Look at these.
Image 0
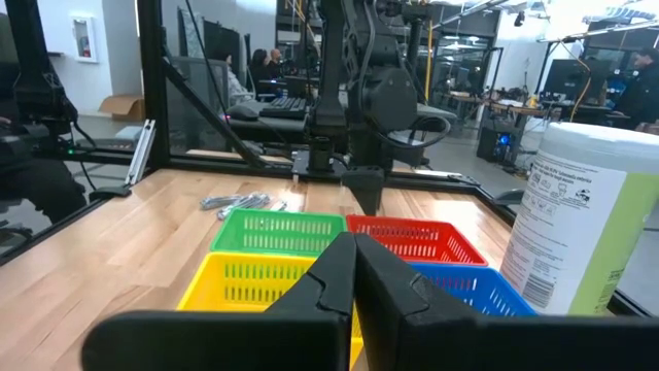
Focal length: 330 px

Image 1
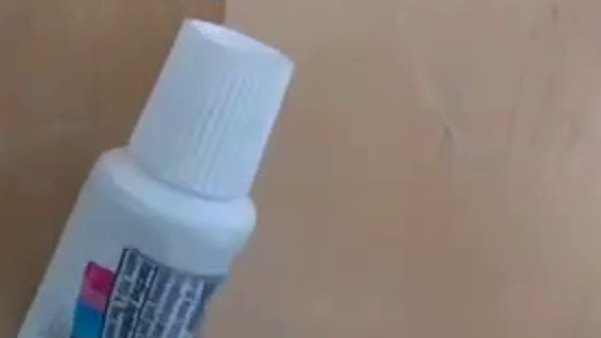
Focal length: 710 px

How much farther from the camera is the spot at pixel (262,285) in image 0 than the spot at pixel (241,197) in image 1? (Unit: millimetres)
251 mm.

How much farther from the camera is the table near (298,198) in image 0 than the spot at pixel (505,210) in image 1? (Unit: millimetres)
535 mm.

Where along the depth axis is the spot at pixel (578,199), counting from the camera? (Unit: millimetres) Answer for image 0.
320 mm.

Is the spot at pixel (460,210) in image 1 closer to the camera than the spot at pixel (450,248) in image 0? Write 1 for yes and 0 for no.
1

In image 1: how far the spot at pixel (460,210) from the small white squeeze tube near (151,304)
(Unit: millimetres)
56 mm.

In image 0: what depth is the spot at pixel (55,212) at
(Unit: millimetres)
598 mm.

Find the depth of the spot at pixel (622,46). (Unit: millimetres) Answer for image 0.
3729 mm.

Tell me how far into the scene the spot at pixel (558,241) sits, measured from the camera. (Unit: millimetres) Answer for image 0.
338 mm.

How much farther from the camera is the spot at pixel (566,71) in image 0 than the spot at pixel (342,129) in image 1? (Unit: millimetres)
3738 mm.

